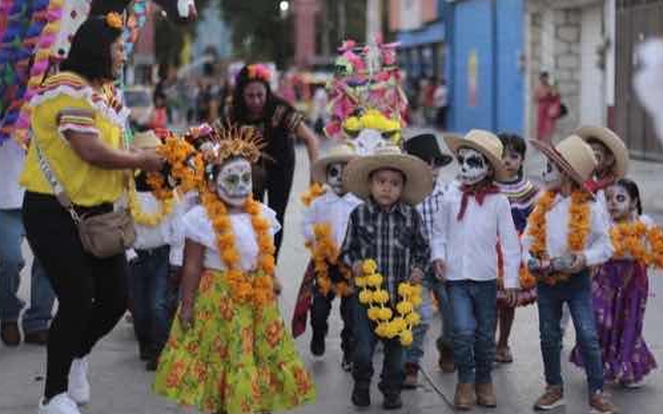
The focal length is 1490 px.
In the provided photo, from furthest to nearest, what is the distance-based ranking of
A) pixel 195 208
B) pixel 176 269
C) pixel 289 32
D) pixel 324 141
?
pixel 289 32
pixel 324 141
pixel 176 269
pixel 195 208

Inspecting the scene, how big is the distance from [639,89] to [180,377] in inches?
143

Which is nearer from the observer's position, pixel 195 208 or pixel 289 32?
pixel 195 208

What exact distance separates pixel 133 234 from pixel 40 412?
37.3 inches

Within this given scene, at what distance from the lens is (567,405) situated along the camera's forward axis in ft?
24.5

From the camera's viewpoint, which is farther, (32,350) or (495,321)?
(32,350)

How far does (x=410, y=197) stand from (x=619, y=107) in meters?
20.2

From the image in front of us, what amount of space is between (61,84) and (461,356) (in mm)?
2349

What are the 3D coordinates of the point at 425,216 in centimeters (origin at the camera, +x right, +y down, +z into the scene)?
(50, 5, 784)

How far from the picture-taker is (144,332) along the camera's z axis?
875cm

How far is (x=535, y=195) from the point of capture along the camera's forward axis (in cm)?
883

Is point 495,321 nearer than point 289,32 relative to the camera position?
Yes

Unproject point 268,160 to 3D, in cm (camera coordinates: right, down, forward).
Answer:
(-41, -30, 966)

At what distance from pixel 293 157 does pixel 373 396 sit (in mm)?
2661

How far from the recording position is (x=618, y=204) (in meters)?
7.97

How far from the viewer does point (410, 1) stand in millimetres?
51953

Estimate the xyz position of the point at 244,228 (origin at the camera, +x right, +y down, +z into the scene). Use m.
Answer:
(-0.40, 0.10, 6.83)

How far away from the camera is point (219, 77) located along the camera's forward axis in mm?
48928

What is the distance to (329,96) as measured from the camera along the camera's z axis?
11.2 meters

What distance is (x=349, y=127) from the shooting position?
9.20m

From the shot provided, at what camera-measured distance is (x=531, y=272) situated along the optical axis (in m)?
7.36

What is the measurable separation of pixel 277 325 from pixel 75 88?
141cm

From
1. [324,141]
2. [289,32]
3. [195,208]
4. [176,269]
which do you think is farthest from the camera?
[289,32]
